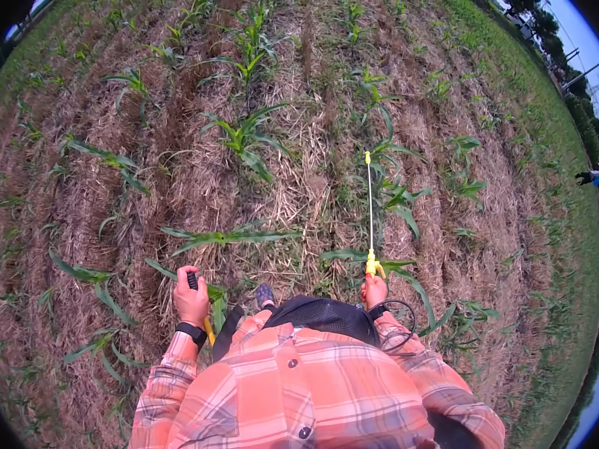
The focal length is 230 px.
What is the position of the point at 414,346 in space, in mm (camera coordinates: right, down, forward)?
(221, 234, 356)

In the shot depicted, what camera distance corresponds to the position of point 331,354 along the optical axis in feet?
0.777

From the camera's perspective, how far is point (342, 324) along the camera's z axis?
358 millimetres

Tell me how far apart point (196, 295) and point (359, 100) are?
1760 mm

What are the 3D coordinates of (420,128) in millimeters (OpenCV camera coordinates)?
(987, -792, 1573)

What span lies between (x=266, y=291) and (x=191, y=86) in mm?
1409

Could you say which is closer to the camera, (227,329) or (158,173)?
(227,329)

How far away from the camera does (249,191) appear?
1.308 meters

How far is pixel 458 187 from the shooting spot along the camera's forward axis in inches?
61.39

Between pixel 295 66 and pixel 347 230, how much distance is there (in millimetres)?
1342

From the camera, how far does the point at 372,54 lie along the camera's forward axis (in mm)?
1671

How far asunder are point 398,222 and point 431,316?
71.5cm

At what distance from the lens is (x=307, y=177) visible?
1344mm

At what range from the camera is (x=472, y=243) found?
1.526 metres

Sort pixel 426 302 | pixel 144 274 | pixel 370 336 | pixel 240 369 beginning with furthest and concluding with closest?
1. pixel 144 274
2. pixel 426 302
3. pixel 370 336
4. pixel 240 369

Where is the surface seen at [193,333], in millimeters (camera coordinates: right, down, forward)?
(-205, 207, 372)

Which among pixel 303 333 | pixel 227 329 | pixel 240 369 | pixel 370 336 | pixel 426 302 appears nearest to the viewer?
pixel 240 369

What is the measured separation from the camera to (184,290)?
1.305ft

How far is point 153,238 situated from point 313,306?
1.043 m

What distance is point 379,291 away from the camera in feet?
1.780

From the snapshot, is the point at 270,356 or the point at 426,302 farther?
the point at 426,302

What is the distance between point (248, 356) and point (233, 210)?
111.1cm

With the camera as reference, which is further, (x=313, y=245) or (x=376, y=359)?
(x=313, y=245)
